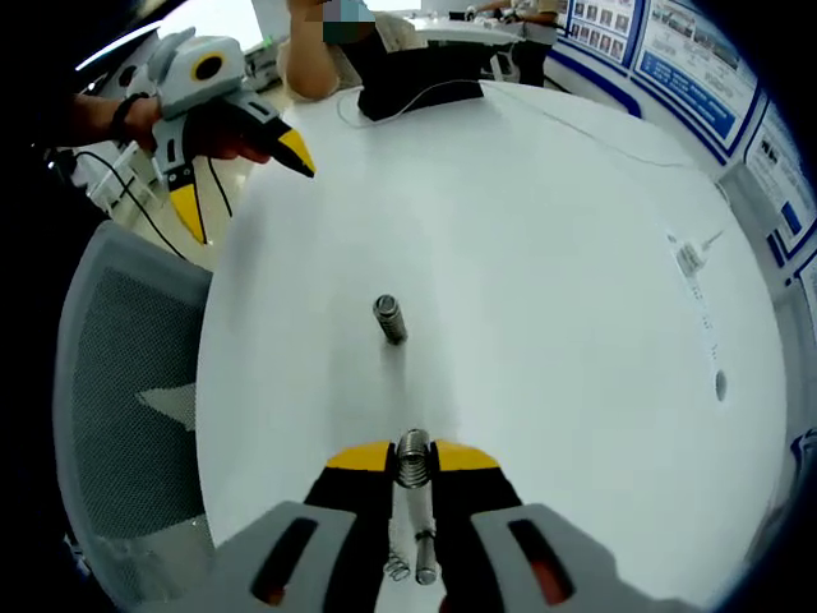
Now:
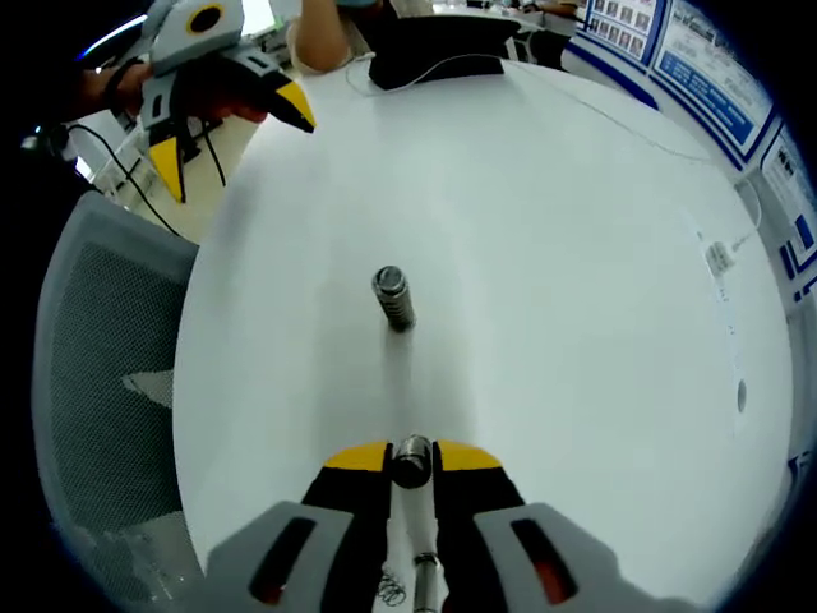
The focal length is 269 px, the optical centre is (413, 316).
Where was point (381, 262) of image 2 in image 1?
[378, 285]
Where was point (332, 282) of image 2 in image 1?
[336, 306]
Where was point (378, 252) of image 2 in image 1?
[374, 273]
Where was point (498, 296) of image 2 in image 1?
[480, 311]
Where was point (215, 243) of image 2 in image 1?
[227, 271]
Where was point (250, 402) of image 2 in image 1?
[268, 412]
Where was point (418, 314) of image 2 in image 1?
[409, 331]
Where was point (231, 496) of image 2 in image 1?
[250, 498]
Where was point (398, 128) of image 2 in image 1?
[389, 158]
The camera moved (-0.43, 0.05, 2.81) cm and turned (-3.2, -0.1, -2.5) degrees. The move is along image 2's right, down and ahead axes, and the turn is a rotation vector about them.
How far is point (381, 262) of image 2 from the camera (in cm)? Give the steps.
Match in image 1: (378, 285)
Lens distortion: small
With the camera's turn undone = (378, 285) rotated by (3.2, 0.1, 2.5) degrees = (380, 268)
Shift in y = 268 - 262 = 6 px, too small to triangulate
Depth ≈ 18.1 cm
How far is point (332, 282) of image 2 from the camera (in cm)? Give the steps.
Match in image 1: (336, 306)
Lens distortion: small
With the camera's turn undone = (336, 306) rotated by (3.2, 0.1, 2.5) degrees = (337, 288)
Shift in y = 288 - 282 = 6 px, too small to triangulate
Depth ≈ 17.8 cm
